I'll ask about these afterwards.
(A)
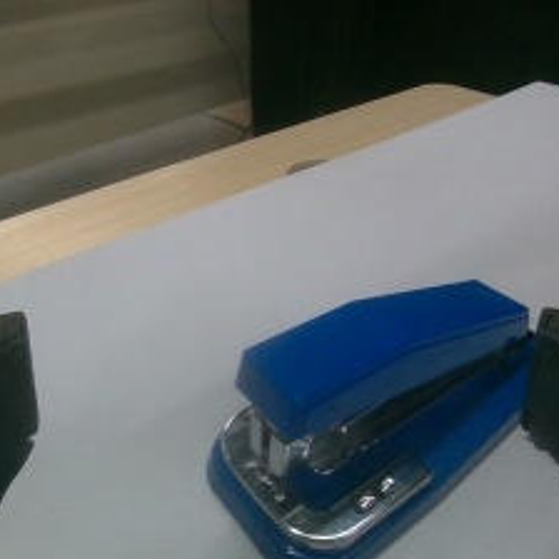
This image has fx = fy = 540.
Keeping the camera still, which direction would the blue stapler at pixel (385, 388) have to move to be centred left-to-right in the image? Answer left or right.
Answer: left
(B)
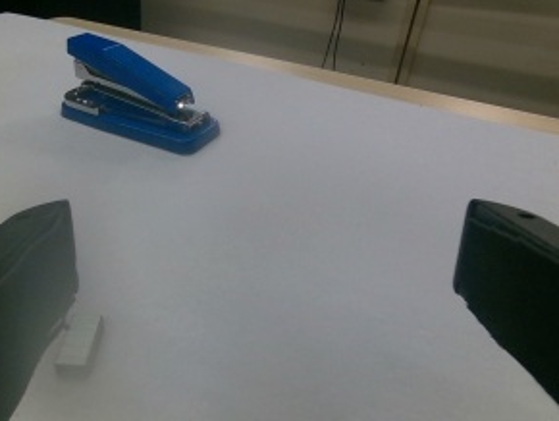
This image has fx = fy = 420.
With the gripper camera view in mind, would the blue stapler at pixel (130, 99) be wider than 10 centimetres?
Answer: nope
